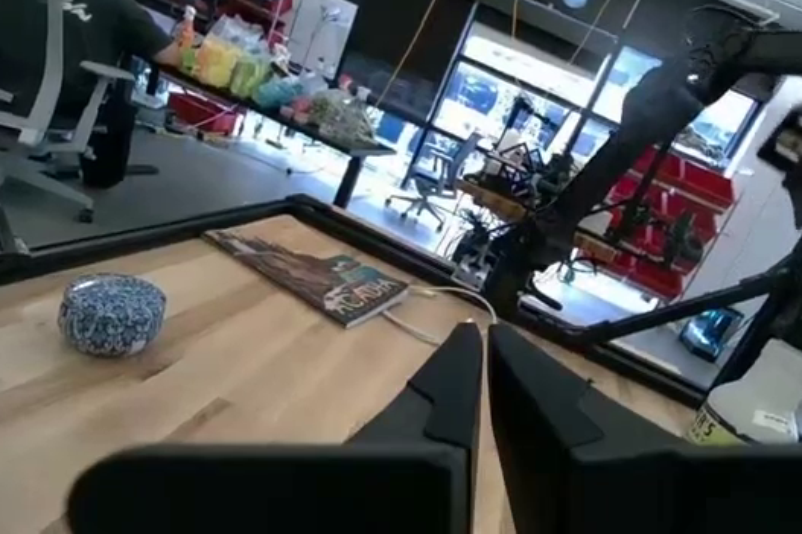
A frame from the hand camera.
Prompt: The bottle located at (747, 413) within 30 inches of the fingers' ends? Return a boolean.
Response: true

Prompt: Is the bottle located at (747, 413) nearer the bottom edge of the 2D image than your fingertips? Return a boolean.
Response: true

